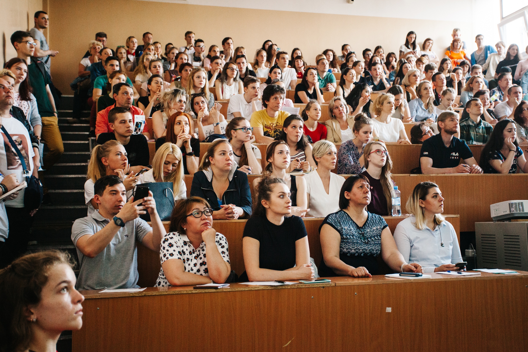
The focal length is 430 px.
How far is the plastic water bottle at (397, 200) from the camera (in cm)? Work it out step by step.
Edges: (395, 185), (396, 216)
True size ~ 21.6 cm
Size in pixels = sqrt((396 - 395)**2 + (216 - 185)**2) = 31 px
Depth = focal length * true size / size in pixels = 430 * 21.6 / 31 = 299.6 cm
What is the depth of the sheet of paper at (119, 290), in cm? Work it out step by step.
Edges: (100, 291), (144, 290)
True size ~ 18.3 cm
Size in pixels = sqrt((144 - 100)**2 + (291 - 290)**2) = 44 px
Depth = focal length * true size / size in pixels = 430 * 18.3 / 44 = 178.8 cm
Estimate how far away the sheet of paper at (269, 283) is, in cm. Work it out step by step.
Edges: (240, 283), (297, 283)
True size ~ 25.5 cm
Size in pixels = 297 - 240 = 57 px
Depth = focal length * true size / size in pixels = 430 * 25.5 / 57 = 192.4 cm
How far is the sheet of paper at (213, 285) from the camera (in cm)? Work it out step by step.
Edges: (194, 286), (229, 285)
True size ~ 15.3 cm
Size in pixels = sqrt((229 - 194)**2 + (286 - 285)**2) = 35 px
Depth = focal length * true size / size in pixels = 430 * 15.3 / 35 = 188.0 cm
